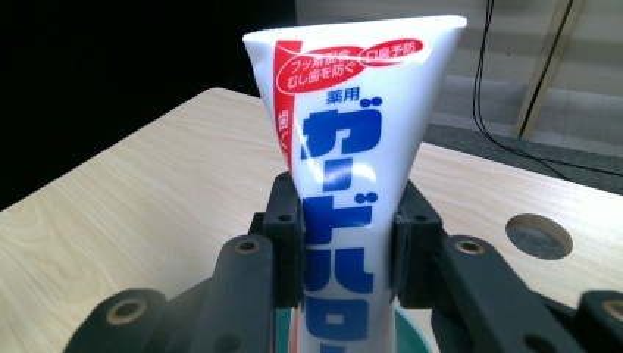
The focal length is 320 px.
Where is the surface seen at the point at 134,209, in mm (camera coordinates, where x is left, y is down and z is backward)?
(210, 40, -378)

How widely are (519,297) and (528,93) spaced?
1449 millimetres

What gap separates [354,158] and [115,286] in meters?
0.317

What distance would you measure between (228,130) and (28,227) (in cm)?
27.0

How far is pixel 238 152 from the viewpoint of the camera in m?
0.435

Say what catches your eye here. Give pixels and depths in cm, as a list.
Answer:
- tube (353, 147): 7.8 cm

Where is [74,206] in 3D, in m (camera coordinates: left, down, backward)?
(0.298, 0.038, -0.398)

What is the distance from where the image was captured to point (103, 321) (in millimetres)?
54

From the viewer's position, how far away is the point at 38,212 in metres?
0.401

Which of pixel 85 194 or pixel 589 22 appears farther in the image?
pixel 589 22

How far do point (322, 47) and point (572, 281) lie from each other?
28.8cm

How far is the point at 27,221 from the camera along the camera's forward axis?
0.391m

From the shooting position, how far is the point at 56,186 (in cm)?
43.5

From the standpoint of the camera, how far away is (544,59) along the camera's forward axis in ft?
3.614

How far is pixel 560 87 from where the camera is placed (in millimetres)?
1149

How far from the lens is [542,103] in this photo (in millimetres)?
1227

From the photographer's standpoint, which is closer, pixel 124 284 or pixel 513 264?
pixel 513 264

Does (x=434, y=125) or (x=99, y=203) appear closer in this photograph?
(x=99, y=203)
